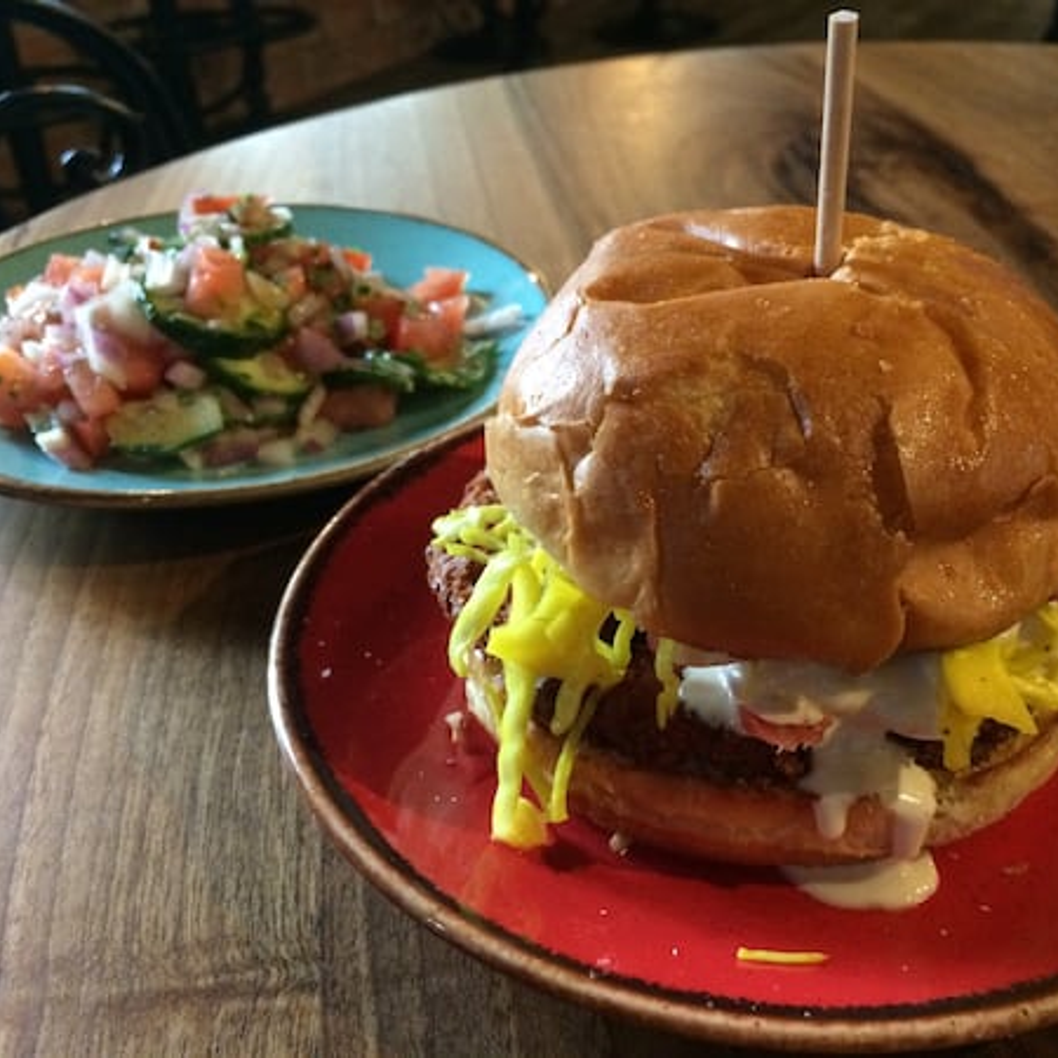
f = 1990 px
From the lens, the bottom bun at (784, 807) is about 36 cm away.
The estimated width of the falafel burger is 12 cm.
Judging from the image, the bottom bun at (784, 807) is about 10 cm long.
